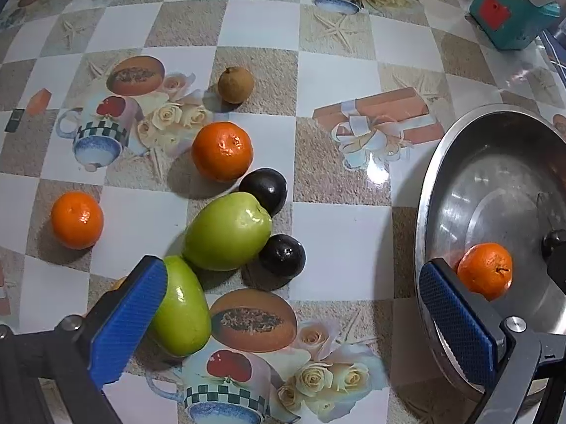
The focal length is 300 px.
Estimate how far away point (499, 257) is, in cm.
15.5
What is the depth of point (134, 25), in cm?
23.4
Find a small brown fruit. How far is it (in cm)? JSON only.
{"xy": [235, 85], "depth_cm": 19.5}
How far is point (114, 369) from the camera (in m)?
0.06
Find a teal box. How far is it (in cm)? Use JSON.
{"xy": [511, 14], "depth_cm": 22.8}
